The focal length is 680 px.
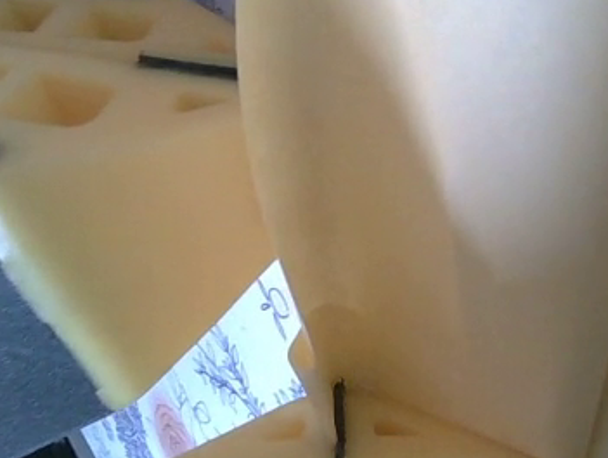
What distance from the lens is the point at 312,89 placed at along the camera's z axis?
6.6 cm

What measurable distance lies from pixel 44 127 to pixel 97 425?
0.910ft

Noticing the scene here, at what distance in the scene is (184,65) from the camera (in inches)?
3.19

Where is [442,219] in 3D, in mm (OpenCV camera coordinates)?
(13, -1, 62)

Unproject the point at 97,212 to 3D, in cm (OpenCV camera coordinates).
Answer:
(-2.1, -0.2, 6.8)

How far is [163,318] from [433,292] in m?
0.031

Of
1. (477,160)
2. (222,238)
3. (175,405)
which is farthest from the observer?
(175,405)

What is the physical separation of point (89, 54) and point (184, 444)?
146 millimetres

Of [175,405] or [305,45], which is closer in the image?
[305,45]

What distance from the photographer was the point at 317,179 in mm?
72

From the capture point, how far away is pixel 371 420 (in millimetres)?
83

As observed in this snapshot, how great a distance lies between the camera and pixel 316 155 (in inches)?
2.77

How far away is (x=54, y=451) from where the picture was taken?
42.2cm

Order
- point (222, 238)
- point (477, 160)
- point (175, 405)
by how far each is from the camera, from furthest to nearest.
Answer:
point (175, 405) → point (222, 238) → point (477, 160)

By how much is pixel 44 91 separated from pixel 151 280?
0.99 inches

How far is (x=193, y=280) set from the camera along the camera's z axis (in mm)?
79

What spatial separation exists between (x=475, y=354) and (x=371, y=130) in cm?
2.5

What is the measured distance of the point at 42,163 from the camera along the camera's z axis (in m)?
0.064

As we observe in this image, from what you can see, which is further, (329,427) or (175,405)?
(175,405)

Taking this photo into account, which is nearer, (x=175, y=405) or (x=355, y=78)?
(x=355, y=78)

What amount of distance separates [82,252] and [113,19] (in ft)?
0.128

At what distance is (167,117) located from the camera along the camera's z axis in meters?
0.073

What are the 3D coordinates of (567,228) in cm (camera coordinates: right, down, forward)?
(2.2, 0.0, 5.6)
